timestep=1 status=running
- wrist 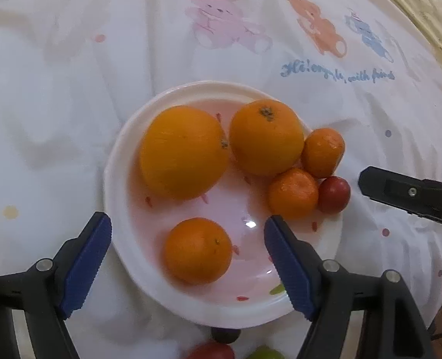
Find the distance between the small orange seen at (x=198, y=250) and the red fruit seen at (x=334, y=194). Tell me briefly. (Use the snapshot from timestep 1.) Approximately 12.0 cm.
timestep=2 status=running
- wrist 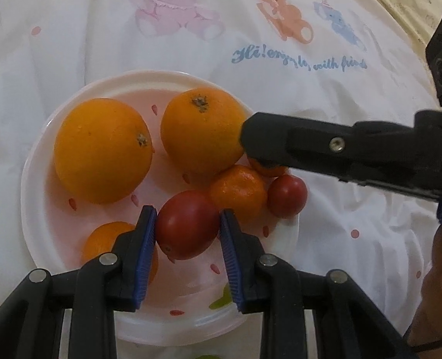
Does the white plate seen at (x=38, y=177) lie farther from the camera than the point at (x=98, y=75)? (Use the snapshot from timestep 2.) Nope
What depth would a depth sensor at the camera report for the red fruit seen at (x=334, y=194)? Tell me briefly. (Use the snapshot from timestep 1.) 18.4 cm or so.
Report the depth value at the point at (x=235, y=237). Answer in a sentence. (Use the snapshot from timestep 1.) The depth is 18.7 cm.
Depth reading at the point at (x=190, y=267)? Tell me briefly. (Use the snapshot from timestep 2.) 16.3 cm or so.
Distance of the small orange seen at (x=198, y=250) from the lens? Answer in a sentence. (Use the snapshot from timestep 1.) It's about 14.1 cm away.
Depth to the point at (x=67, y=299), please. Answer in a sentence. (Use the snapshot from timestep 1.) I'd estimate 5.9 cm.
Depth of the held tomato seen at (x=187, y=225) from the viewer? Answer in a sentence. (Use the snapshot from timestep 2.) The camera is 10.8 cm from the held tomato seen at (x=187, y=225).
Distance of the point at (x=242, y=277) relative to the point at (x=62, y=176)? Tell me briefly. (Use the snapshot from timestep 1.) Close to 15.3 cm.
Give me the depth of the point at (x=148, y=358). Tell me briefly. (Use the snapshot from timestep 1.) About 13.3 cm.
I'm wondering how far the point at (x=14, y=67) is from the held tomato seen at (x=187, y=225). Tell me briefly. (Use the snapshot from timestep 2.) About 18.5 cm apart.
